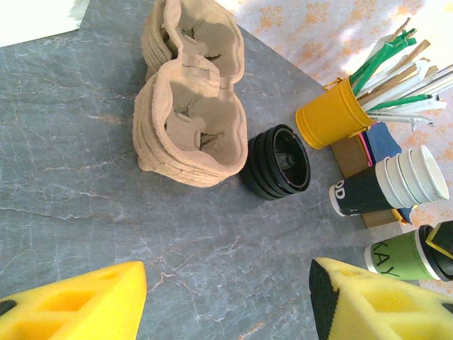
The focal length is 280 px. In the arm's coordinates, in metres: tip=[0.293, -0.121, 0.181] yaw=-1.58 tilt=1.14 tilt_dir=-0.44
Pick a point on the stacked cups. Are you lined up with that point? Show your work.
Stacked cups: at (386, 185)
Going straight down, the gripper lands at: (78, 303)
Gap right in the image ~ 0.377 m
Gap up in the image ~ 0.176 m
Image right, in the arm's axes = (cos(yaw), sin(yaw)) = (cos(-1.58), sin(-1.58)) = (-0.009, -1.000)
Image up, in the arm's axes = (-sin(yaw), cos(yaw)) = (1.000, -0.009)
Move = gap right * image right + gap up * image up = 0.377 * (-0.009, -1.000) + 0.176 * (1.000, -0.009) = (0.173, -0.379) m
Target = tip + move = (0.293, -0.121) + (0.173, -0.379) = (0.466, -0.500) m
Distance to move = sqrt(0.173**2 + (-0.379)**2) = 0.417 m
Lined up (within 0.02 m)? 0.417 >= 0.02, so no
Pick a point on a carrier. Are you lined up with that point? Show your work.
Carrier: at (191, 120)
Going straight down, the gripper lands at: (78, 303)
Gap right in the image ~ 0.058 m
Gap up in the image ~ 0.178 m
Image right, in the arm's axes = (cos(yaw), sin(yaw)) = (cos(-1.58), sin(-1.58)) = (-0.009, -1.000)
Image up, in the arm's axes = (-sin(yaw), cos(yaw)) = (1.000, -0.009)
Move = gap right * image right + gap up * image up = 0.058 * (-0.009, -1.000) + 0.178 * (1.000, -0.009) = (0.177, -0.060) m
Target = tip + move = (0.293, -0.121) + (0.177, -0.060) = (0.470, -0.181) m
Distance to move = sqrt(0.177**2 + (-0.060)**2) = 0.187 m
Lined up (within 0.02 m)? 0.187 >= 0.02, so no
